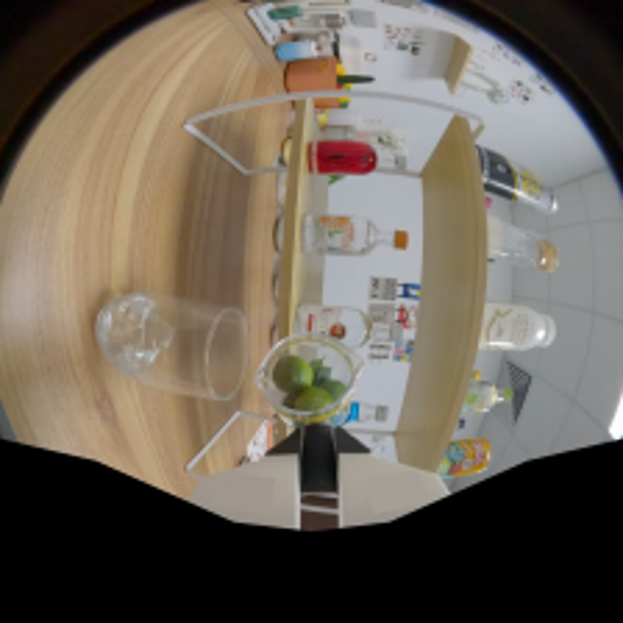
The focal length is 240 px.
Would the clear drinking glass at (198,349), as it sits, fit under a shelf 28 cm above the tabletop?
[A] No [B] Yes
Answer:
[B] Yes
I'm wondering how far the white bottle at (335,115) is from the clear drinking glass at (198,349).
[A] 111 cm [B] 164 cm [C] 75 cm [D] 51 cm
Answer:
[C] 75 cm
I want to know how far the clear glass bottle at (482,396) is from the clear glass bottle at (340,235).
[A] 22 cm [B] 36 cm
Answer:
[A] 22 cm
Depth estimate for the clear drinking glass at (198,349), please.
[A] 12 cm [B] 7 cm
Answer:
[A] 12 cm
